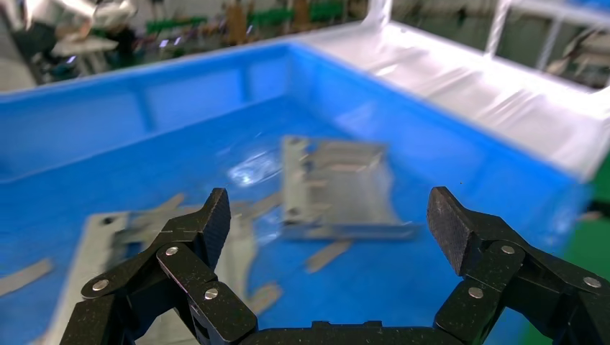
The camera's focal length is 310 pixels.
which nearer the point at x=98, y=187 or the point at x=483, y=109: point at x=98, y=187
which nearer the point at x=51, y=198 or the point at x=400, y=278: point at x=400, y=278
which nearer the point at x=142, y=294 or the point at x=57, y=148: point at x=142, y=294
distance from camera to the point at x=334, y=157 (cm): 32.4
